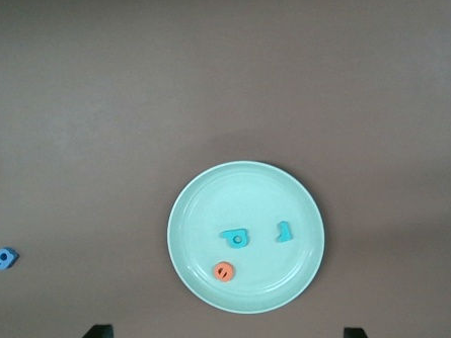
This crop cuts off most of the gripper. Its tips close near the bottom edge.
Is the plate near (245, 220) still farther away than 20 inches along the line the tool tip is pointing?
No.
